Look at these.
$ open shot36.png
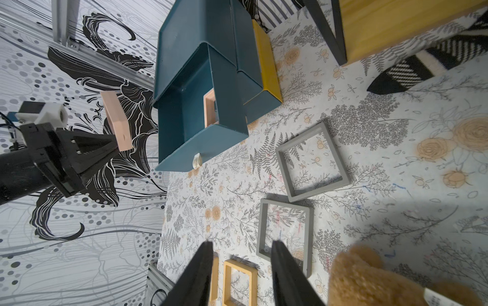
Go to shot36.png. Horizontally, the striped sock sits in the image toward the right.
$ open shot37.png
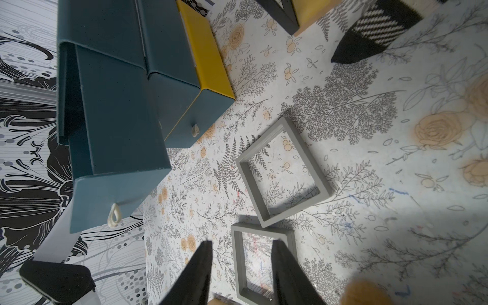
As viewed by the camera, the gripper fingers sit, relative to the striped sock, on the left.
